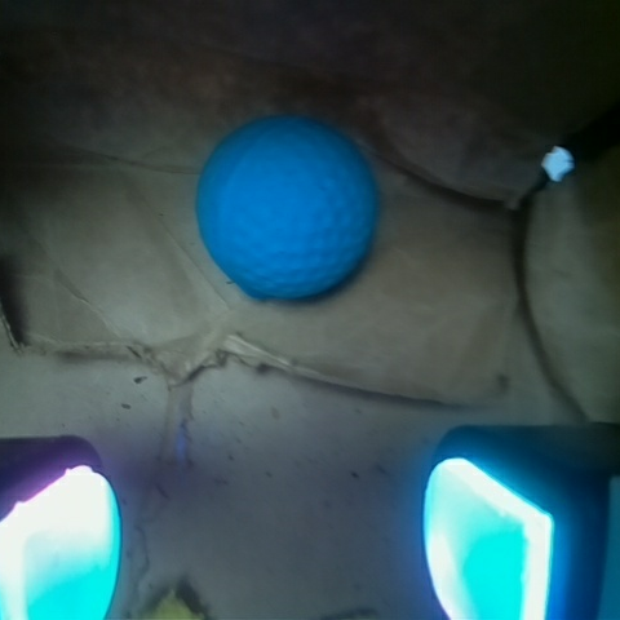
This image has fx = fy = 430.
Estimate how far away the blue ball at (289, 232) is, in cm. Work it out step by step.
Actual span ≈ 4.1 cm
Opposite edges: (277, 118), (297, 298)
Span in the image = √((297 − 277)² + (298 − 118)²) = 181 px
Depth = focal length × actual span / span in the image = 430 × 4.1 / 181 = 9.7 cm
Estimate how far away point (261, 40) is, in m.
0.101
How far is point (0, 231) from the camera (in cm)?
11.7
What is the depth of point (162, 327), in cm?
11.6
